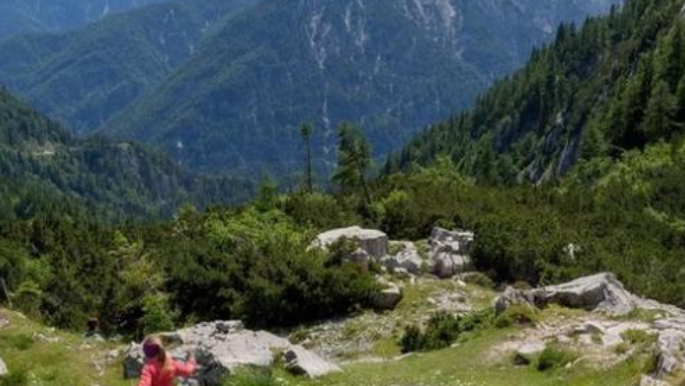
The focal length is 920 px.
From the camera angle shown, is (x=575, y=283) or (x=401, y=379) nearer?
(x=401, y=379)

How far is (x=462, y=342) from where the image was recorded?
34339 mm

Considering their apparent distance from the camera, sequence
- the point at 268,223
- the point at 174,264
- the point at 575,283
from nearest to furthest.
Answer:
1. the point at 575,283
2. the point at 174,264
3. the point at 268,223

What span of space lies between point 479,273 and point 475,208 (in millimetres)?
9908

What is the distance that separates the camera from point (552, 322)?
112 ft

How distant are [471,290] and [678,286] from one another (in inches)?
355

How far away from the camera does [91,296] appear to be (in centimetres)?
4295

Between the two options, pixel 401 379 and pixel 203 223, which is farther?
pixel 203 223

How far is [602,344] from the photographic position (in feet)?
95.8

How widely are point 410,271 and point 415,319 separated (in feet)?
21.8

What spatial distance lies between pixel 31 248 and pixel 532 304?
2732cm

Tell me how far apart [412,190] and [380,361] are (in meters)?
27.9

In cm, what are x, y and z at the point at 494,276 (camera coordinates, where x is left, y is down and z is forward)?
(-757, 417, 4616)

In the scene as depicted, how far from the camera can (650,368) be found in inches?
978

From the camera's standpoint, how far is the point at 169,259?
45.5m

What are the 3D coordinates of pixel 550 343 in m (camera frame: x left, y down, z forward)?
(-6.77, 4.91, 30.27)

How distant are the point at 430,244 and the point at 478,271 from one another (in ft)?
10.8

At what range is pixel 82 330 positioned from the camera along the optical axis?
1578 inches

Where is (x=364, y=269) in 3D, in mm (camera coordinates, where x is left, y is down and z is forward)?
(-990, 3596, 43092)

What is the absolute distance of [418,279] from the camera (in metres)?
44.9

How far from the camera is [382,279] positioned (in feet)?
143

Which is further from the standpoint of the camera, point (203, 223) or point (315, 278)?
point (203, 223)

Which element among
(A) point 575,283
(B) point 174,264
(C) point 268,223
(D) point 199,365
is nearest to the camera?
(D) point 199,365
